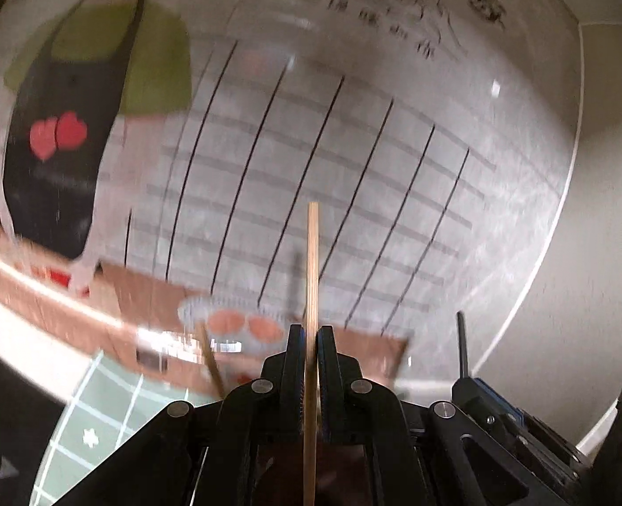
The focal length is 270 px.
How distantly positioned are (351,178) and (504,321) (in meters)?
0.277

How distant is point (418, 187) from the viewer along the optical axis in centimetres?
20.0

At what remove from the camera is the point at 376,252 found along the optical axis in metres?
0.215

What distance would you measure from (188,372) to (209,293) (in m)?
0.087

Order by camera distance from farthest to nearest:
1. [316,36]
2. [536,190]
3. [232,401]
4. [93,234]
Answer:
[536,190]
[93,234]
[316,36]
[232,401]

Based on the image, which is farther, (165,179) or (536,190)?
(536,190)

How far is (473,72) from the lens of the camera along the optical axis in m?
0.166

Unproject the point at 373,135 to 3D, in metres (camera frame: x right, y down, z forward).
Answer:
(0.046, -0.086, 0.181)

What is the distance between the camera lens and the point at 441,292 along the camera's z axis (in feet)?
0.791

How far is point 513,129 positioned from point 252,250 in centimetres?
27.0

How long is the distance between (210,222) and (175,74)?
11.6cm

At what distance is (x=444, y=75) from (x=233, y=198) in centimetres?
19.6

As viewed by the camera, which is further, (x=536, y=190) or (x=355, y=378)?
(x=536, y=190)

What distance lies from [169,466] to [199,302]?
7.08 inches

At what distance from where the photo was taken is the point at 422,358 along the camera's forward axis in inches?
10.67

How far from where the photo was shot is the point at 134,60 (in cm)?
13.2

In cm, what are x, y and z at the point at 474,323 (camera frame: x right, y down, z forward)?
(19.1, 8.1, 26.7)

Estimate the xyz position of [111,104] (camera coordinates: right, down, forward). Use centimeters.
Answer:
(-15.1, -11.5, 14.1)

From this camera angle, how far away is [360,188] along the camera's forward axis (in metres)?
0.195

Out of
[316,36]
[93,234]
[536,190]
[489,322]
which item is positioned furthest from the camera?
[489,322]

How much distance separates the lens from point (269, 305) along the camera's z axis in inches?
8.63

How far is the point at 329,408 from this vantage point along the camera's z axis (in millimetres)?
69

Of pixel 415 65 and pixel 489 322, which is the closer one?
pixel 415 65
